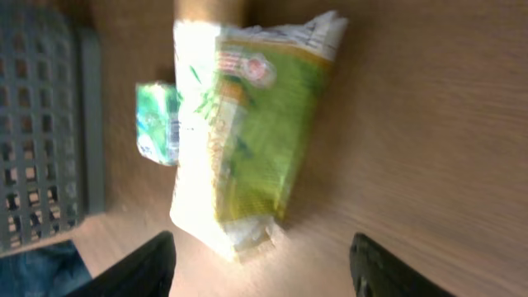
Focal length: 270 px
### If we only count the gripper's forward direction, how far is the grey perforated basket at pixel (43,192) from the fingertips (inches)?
10.2 in.

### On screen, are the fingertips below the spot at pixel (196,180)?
Yes.

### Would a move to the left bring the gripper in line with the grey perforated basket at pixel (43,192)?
Yes.

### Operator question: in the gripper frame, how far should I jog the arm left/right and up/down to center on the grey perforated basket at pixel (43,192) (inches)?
13.0 in to the left, then 6.1 in down.

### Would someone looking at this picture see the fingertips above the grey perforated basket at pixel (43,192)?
No.

